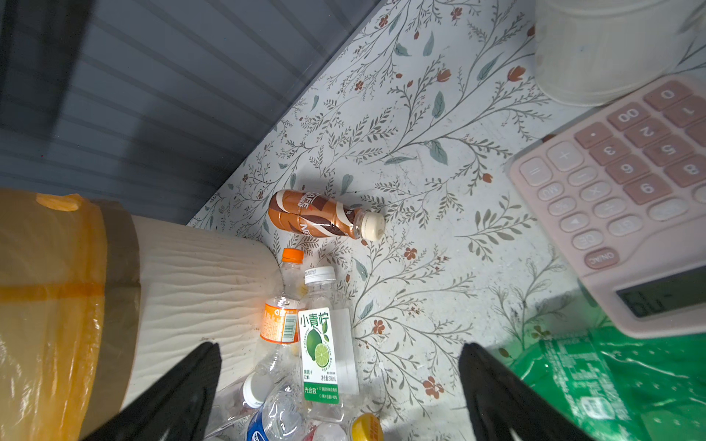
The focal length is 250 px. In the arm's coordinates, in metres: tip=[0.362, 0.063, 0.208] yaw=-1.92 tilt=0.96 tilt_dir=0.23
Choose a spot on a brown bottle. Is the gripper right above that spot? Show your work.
Brown bottle: at (307, 213)
Spot straight below the gripper: (459, 316)
Error right in the picture ~ -0.154 m
Error up in the picture ~ 0.114 m
Picture right, in the arm's axes = (cos(yaw), sin(yaw)) = (cos(-1.92), sin(-1.92)) = (-0.342, -0.940)
Picture up, in the arm's axes = (-sin(yaw), cos(yaw)) = (0.940, -0.342)
Move = error right * picture right + error up * picture up = -0.154 * (-0.342, -0.940) + 0.114 * (0.940, -0.342) = (0.160, 0.106) m
New position = tip + move = (0.362, 0.063) + (0.160, 0.106) = (0.522, 0.169) m
Distance to move = sqrt(0.160**2 + 0.106**2) = 0.192 m
Lined up (within 0.02 m)? 0.192 >= 0.02, so no
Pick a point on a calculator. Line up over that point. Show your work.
Calculator: at (611, 184)
Spot straight below the gripper: (459, 316)
Error right in the picture ~ 0.121 m
Error up in the picture ~ 0.090 m
Picture right, in the arm's axes = (cos(yaw), sin(yaw)) = (cos(-1.92), sin(-1.92)) = (-0.342, -0.940)
Picture up, in the arm's axes = (-sin(yaw), cos(yaw)) = (0.940, -0.342)
Move = error right * picture right + error up * picture up = 0.121 * (-0.342, -0.940) + 0.090 * (0.940, -0.342) = (0.043, -0.145) m
New position = tip + move = (0.362, 0.063) + (0.043, -0.145) = (0.405, -0.082) m
Distance to move = sqrt(0.043**2 + (-0.145)**2) = 0.151 m
Lined up before moving (within 0.02 m)? 0.151 >= 0.02, so no
